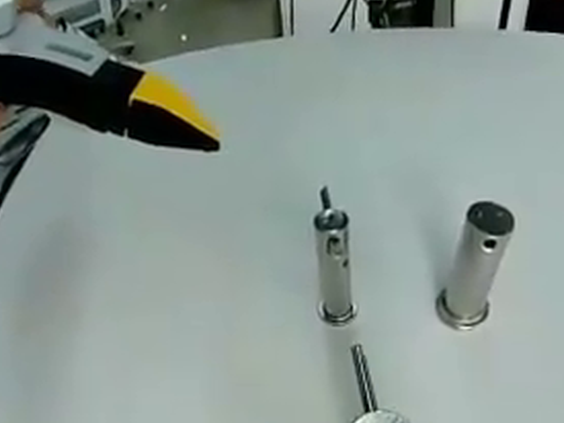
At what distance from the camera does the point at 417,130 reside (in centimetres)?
31.0

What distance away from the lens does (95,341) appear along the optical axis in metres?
0.212

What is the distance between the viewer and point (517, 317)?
18.7 cm

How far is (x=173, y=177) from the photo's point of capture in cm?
30.4

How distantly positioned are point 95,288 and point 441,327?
0.637ft

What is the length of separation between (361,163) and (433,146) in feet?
0.182

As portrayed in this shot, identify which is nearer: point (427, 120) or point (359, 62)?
point (427, 120)

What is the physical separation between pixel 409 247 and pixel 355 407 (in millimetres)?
96

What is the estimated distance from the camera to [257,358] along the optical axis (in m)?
0.194

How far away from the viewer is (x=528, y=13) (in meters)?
1.817

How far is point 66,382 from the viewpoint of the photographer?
0.195 meters

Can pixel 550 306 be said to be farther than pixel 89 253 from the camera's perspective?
No

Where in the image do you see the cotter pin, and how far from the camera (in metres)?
(359,370), 0.179 metres

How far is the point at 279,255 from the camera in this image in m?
0.239

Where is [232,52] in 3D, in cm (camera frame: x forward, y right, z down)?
(45.9, -5.9, -17.6)

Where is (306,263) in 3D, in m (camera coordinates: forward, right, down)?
(0.231, 0.013, 0.028)

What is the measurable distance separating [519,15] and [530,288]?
79.35 inches

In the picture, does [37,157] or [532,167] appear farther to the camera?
[37,157]
